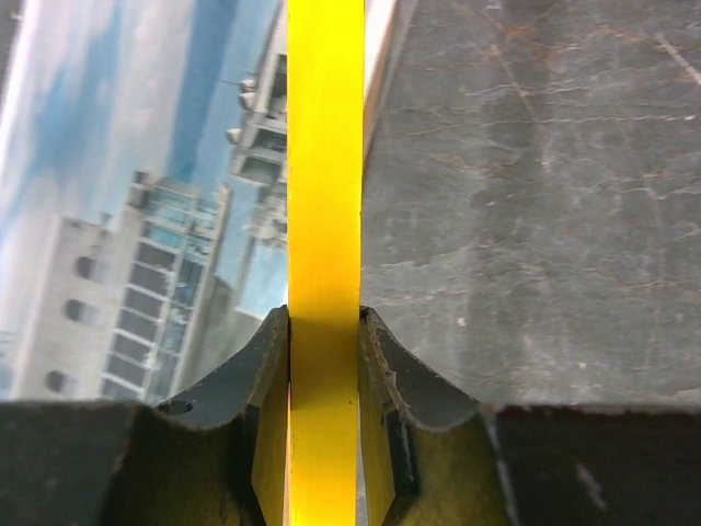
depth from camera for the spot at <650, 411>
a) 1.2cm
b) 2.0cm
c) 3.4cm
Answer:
c) 3.4cm
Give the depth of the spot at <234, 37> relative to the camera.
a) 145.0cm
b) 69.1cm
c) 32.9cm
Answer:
c) 32.9cm
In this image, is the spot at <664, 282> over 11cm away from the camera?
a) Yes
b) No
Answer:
a) Yes
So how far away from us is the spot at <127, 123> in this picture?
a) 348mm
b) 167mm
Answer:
a) 348mm
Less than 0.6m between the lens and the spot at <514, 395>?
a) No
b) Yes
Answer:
b) Yes
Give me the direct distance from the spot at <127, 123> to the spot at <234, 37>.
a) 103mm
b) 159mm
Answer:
a) 103mm
